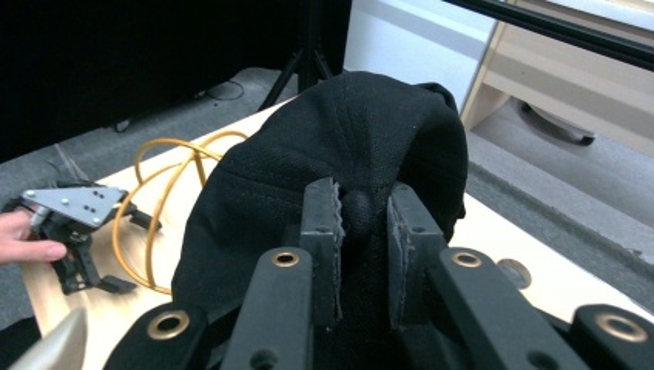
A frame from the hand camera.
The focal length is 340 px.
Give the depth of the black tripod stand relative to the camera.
roughly 164 cm
